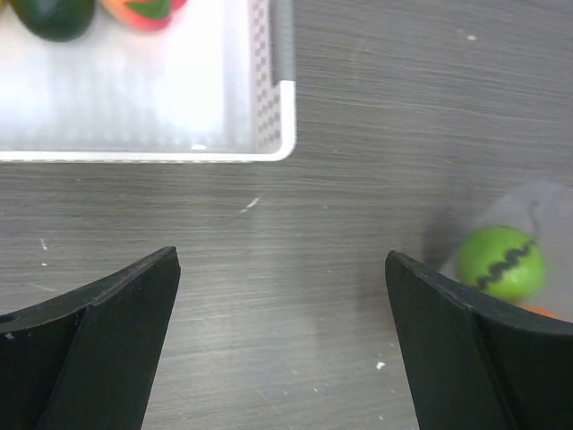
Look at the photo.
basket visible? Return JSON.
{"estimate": true}
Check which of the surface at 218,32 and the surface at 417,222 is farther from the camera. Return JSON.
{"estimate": "surface at 417,222"}
